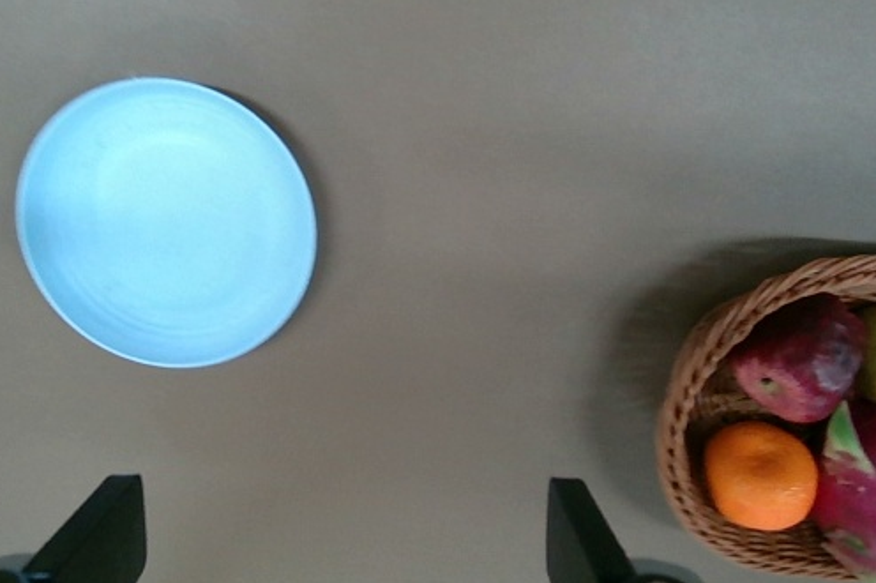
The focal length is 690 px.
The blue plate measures 0.200 m across.
